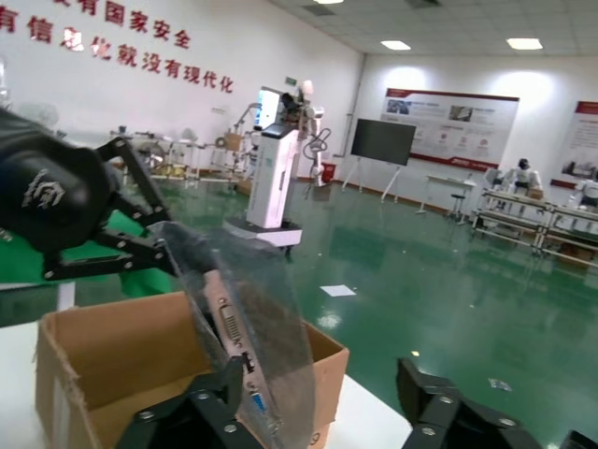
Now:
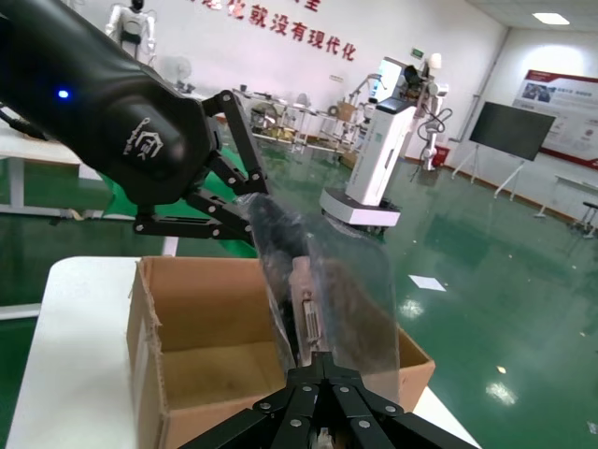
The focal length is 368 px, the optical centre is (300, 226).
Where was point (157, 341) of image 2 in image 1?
[78, 393]
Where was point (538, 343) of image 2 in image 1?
[440, 322]
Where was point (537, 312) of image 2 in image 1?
[435, 296]
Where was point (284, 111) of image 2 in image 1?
[171, 148]
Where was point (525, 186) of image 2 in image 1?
[404, 188]
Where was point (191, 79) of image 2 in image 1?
[60, 126]
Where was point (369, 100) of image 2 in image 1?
[254, 128]
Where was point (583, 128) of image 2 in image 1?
[439, 133]
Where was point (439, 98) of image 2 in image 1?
[317, 120]
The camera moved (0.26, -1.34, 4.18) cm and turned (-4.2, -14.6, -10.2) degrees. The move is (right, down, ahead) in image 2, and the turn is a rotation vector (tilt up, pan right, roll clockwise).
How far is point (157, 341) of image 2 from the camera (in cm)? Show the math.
Match in image 1: (78, 393)
Lens distortion: small
Without the rotation = (78, 393) rotated by (4.2, 14.6, 10.2) degrees = (175, 317)
Shift in y = 317 - 341 = -24 px
Pixels from centre = 317 - 226 = 91 px
Depth = (focal length * move down - pixels from centre * move ahead) / shift = (368 * (-1.34) - 91 * 4.18) / (-24) = (-493.12 - 380.38) / (-24) = -873.5 / (-24) = 36.4 cm
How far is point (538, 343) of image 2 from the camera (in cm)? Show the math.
Match in image 1: (440, 322)
Lens distortion: small
Without the rotation = (440, 322) rotated by (4.2, 14.6, 10.2) degrees = (536, 339)
Shift in y = 339 - 343 = -4 px, too small to triangulate
Depth ~ 242.7 cm
